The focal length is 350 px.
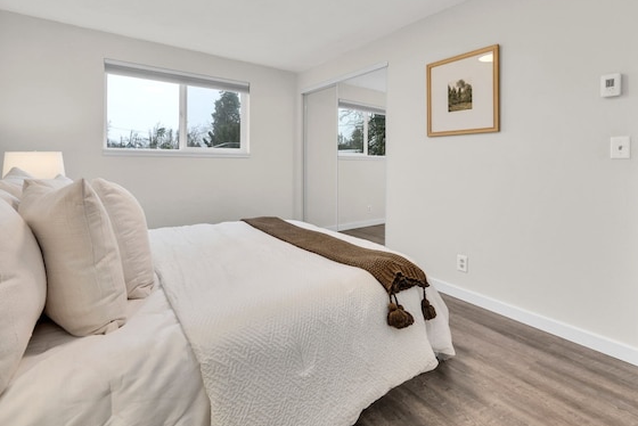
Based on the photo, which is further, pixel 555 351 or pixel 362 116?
pixel 362 116

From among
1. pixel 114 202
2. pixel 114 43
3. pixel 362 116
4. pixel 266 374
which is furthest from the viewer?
pixel 362 116

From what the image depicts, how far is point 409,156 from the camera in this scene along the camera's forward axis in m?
3.17

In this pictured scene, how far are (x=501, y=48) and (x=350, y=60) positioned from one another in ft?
5.65

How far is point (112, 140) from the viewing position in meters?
3.53

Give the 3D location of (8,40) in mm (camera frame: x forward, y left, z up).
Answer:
(2885, 2608, 1452)

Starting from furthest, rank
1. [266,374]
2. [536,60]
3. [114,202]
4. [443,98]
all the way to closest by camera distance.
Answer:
[443,98]
[536,60]
[114,202]
[266,374]

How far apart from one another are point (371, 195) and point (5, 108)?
11.6 feet

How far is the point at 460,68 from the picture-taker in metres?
2.66

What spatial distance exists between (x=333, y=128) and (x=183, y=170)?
5.94 feet

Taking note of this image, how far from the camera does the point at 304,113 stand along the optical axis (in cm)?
459

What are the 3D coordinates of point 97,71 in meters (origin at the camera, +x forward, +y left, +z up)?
(3.28, 2.11, 1.35)

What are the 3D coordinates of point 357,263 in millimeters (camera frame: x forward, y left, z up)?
(1595, -174, -229)

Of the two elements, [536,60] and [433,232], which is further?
[433,232]

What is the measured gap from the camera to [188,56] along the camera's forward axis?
12.3 ft

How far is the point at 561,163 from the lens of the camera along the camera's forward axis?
218 centimetres

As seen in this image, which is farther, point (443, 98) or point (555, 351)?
point (443, 98)

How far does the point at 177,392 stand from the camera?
991mm

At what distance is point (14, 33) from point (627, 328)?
4.90 meters

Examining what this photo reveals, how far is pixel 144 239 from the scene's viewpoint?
4.61ft

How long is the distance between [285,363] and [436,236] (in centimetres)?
216

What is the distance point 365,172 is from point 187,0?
7.91 feet

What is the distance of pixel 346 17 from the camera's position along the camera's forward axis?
2939 mm
